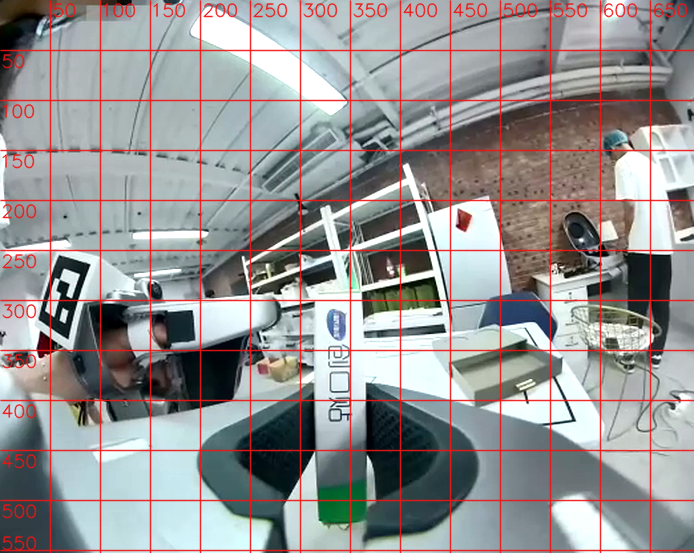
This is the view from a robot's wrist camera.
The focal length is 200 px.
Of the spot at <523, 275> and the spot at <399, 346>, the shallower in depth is the spot at <399, 346>.
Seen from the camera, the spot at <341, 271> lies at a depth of 2.16 meters.
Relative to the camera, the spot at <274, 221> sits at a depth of 3.60 meters.
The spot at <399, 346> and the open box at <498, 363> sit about 0.40 meters from each other.
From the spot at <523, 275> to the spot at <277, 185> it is 3.11 meters.
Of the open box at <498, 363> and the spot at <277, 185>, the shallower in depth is the open box at <498, 363>.
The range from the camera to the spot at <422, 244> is 2.24 meters.
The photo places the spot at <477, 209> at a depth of 1.43 meters.
